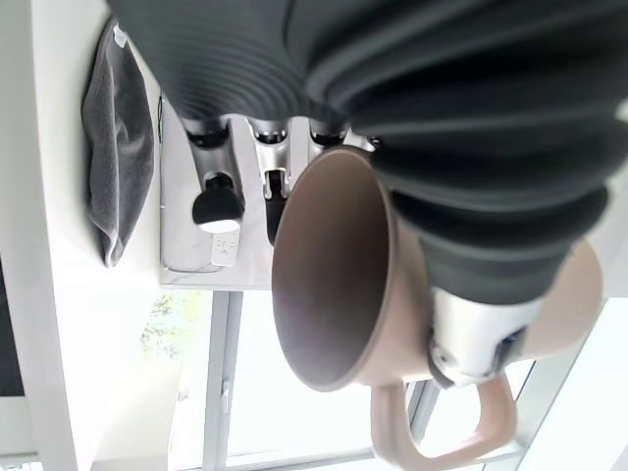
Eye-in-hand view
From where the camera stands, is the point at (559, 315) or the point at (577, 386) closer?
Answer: point at (559, 315)
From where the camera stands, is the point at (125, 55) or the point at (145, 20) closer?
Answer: point at (145, 20)
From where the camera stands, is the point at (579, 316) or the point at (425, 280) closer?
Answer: point at (425, 280)
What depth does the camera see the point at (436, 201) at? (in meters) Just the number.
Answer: 0.061
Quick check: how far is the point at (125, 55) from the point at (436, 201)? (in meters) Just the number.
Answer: 0.446
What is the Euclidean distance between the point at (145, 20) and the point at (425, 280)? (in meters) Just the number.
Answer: 0.087
